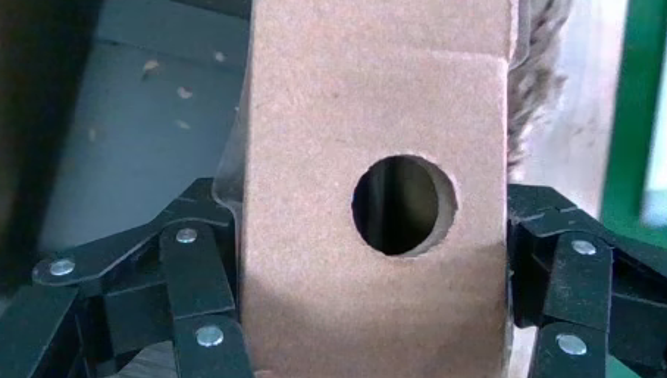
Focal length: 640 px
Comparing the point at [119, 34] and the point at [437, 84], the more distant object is the point at [119, 34].
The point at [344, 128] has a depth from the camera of 118 mm.
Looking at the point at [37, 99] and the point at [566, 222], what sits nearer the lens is the point at [566, 222].
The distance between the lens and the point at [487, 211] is 123 mm.
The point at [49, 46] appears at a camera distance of 470 mm.
